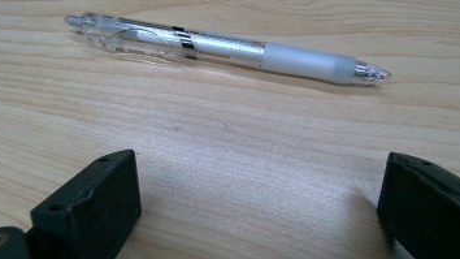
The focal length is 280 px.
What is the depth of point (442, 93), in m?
0.123
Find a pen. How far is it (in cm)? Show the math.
Location: (226, 50)
Opposite edges: (69, 26), (389, 78)
Size in the image = sqrt((389 - 69)^2 + (78 - 26)^2) = 324 px
True size: about 15.0 cm
Depth = focal length * true size / size in the image = 280 * 15.0 / 324 = 13.0 cm
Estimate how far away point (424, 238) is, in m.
0.072
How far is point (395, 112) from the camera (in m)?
0.118
